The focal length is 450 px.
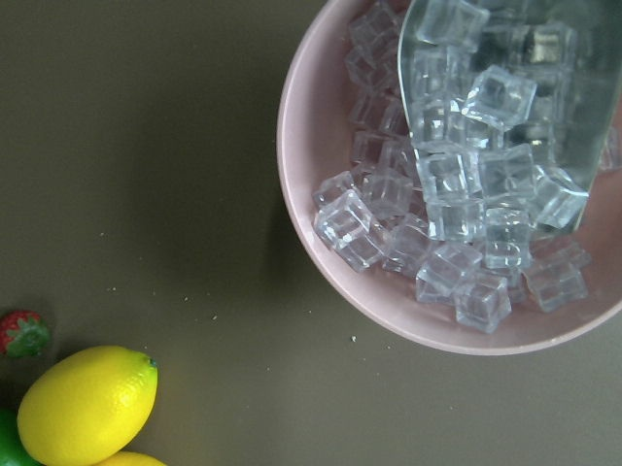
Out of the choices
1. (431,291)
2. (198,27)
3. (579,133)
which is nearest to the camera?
(579,133)

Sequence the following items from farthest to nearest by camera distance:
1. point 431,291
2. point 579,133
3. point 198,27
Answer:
point 198,27
point 431,291
point 579,133

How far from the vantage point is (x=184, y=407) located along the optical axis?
32.3cm

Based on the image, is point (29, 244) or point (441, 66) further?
point (29, 244)

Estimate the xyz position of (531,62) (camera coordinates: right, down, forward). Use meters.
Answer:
(0.106, -0.082, 0.217)

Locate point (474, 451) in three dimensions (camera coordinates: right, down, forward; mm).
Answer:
(116, 158, 321)

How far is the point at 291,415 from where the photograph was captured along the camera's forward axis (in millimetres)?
322

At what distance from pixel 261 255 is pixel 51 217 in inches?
5.96

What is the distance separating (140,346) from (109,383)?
49 mm

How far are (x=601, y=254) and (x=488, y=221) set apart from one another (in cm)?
7.5

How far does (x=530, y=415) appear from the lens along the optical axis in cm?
32.0

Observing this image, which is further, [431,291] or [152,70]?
[152,70]

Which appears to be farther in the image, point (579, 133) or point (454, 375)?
point (454, 375)

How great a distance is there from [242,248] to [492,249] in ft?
0.542

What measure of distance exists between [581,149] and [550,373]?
0.579ft

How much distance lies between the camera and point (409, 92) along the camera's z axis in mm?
223

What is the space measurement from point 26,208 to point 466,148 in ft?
0.968

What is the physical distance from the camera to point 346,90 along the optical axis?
0.276m

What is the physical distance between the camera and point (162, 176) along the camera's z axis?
31.4 centimetres

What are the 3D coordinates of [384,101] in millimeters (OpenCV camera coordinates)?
(43, -78, 268)

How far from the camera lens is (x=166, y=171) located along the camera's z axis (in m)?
0.314

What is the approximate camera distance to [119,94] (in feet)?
1.023

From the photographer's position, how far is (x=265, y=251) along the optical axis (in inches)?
12.43
